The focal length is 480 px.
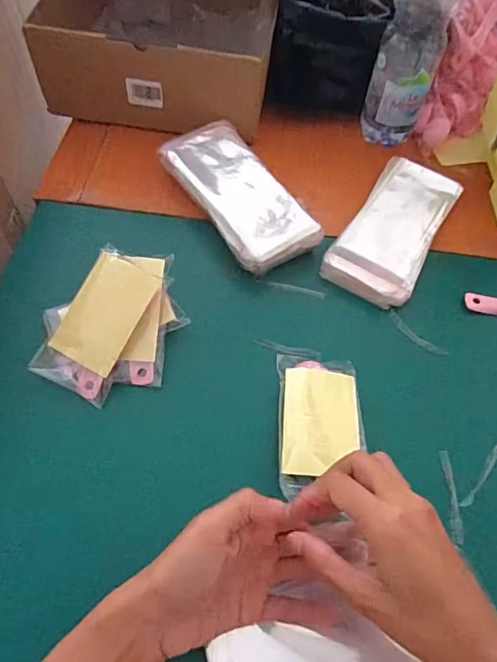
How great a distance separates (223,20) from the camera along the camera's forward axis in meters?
0.663

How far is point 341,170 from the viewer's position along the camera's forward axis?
0.568 metres

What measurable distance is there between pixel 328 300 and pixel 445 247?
0.479 feet

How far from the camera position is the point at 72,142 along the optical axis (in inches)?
21.90

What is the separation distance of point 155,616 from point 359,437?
195mm

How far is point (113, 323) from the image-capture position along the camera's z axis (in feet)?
1.305

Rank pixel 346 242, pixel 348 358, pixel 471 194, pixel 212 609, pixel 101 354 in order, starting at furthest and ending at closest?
pixel 471 194, pixel 346 242, pixel 348 358, pixel 101 354, pixel 212 609

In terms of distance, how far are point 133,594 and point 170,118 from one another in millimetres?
490

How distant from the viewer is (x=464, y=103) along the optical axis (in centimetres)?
58.7

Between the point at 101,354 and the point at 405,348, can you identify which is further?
the point at 405,348

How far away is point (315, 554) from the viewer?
27.3 centimetres

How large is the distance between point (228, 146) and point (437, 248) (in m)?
0.246

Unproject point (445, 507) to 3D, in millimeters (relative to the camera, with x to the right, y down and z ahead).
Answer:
(151, 135, 370)

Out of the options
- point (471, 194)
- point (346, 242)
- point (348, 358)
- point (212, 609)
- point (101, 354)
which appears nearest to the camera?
point (212, 609)

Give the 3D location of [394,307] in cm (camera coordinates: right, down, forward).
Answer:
(14.1, -2.3, 46.4)

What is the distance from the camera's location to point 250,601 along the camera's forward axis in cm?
29.9

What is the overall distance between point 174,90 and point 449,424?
1.463 feet

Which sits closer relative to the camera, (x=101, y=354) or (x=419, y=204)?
(x=101, y=354)

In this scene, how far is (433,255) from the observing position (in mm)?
496

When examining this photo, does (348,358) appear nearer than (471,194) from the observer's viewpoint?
Yes

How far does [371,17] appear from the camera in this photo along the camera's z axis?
0.538m

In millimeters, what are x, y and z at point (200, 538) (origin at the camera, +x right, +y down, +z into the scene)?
(-27, 116, 268)

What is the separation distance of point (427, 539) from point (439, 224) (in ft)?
1.196
